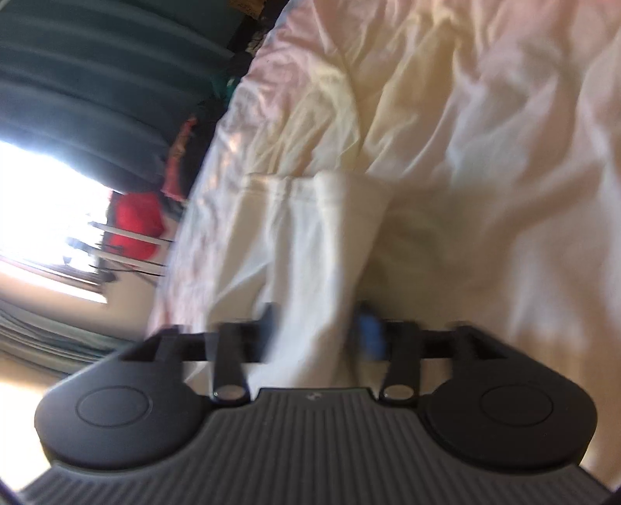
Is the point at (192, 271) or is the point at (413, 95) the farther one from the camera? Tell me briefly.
Probably the point at (192, 271).
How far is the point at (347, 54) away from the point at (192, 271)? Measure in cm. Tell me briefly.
45.3 cm or so.
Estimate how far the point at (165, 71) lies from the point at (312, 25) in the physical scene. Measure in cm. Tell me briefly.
~135.8 cm
